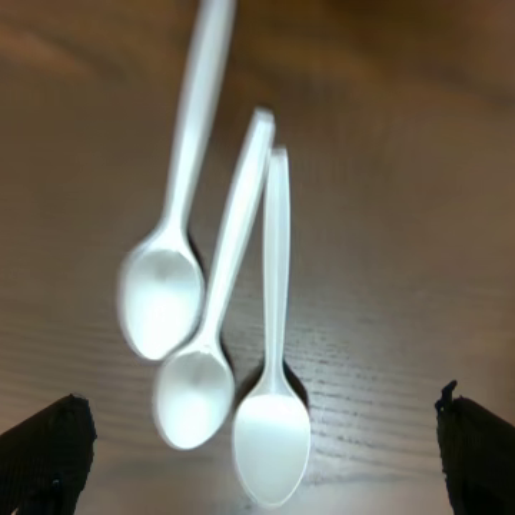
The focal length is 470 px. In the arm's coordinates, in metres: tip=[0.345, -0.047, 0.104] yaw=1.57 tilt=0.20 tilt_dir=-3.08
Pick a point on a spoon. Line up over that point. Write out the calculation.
Spoon: pixel (195, 385)
Where the gripper would land: (262, 265)
Gap right in the picture ~ -0.032 m
Gap up in the picture ~ -0.060 m
Picture right, in the arm's axes = (cos(yaw), sin(yaw)) = (cos(1.57), sin(1.57)) = (0.001, 1.000)
Picture up, in the arm's axes = (-sin(yaw), cos(yaw)) = (-1.000, 0.001)
Move = gap right * picture right + gap up * picture up = -0.032 * (0.001, 1.000) + (-0.060) * (-1.000, 0.001) = (0.060, -0.032) m
New position = tip + move = (0.345, -0.047) + (0.060, -0.032) = (0.405, -0.079) m
Length of the move = sqrt(0.060**2 + (-0.032)**2) = 0.068 m
Lined up already (within 0.02 m)? 0.068 >= 0.02, so no
